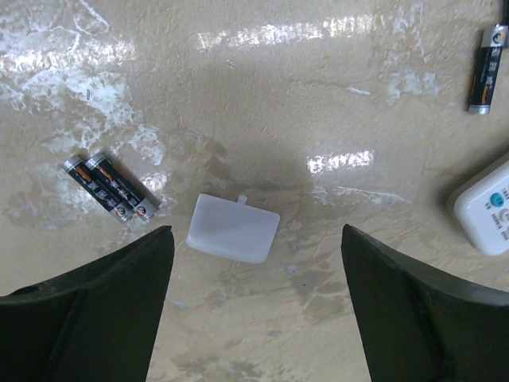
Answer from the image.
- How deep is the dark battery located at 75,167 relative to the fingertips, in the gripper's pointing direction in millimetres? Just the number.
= 29
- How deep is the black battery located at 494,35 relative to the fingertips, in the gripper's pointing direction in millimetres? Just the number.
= 78
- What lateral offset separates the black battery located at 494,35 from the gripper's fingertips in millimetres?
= right: 117
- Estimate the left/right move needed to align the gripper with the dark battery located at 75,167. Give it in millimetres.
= left: 92
